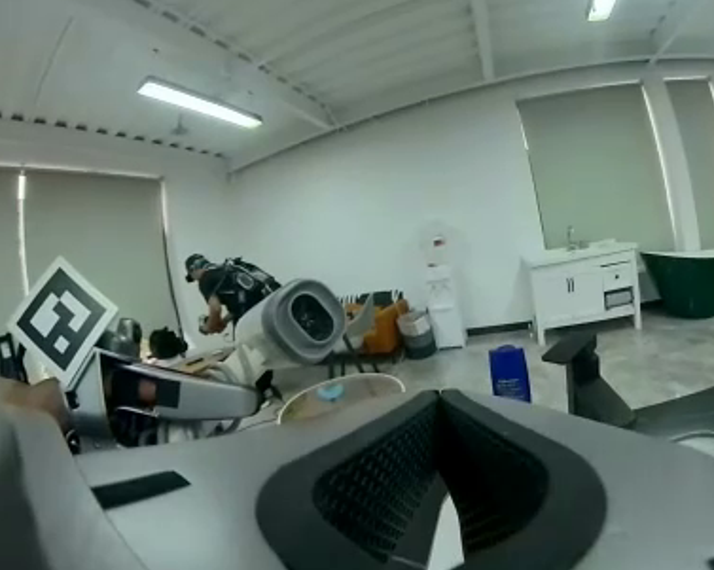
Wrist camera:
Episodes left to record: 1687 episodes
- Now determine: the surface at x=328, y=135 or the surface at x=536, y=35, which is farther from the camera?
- the surface at x=328, y=135
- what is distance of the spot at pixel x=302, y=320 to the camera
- 0.26 meters
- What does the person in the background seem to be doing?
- They seem to be bending forward to handle something in front of them.
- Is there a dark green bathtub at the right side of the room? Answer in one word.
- Yes
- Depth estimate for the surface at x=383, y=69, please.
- 2.25 meters
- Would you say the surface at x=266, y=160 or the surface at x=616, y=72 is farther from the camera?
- the surface at x=266, y=160
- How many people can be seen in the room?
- One person can be seen.
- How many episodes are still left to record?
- 1687 episodes
